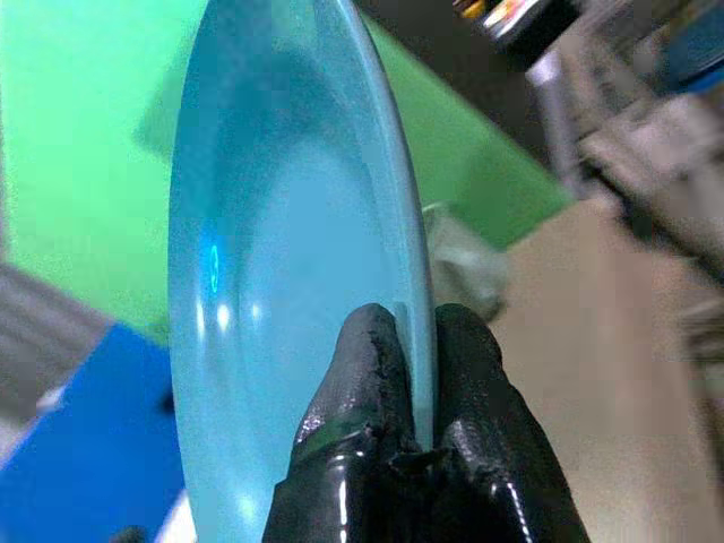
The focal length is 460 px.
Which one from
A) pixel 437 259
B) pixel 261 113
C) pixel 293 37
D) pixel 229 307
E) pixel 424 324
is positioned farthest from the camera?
pixel 437 259

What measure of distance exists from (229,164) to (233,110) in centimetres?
2.6

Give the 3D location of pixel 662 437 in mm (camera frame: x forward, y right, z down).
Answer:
(231, 153, 88)

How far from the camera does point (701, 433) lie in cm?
24.8

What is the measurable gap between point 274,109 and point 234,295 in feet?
0.297

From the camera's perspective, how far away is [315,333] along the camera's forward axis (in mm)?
143

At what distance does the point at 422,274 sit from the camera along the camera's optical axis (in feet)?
0.220

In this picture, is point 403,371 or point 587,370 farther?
point 587,370

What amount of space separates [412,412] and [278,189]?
0.112 metres

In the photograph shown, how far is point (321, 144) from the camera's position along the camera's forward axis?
0.429 ft

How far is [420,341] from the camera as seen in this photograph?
6.6cm

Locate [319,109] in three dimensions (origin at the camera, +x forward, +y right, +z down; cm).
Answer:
(12.5, -1.2, -4.3)

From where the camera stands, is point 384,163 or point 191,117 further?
point 191,117

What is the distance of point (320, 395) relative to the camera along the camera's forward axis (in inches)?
2.70

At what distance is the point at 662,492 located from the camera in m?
0.213

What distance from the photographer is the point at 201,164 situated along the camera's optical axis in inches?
7.84

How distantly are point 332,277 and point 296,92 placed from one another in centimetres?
5.6

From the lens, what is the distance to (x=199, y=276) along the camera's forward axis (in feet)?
0.710

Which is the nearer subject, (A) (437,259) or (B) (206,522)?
(B) (206,522)

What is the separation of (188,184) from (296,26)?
10.9 cm

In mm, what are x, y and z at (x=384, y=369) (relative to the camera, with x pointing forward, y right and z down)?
(69, 3, 16)

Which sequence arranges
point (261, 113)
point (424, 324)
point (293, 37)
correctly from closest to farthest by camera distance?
point (424, 324) → point (293, 37) → point (261, 113)

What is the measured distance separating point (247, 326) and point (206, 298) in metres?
0.033
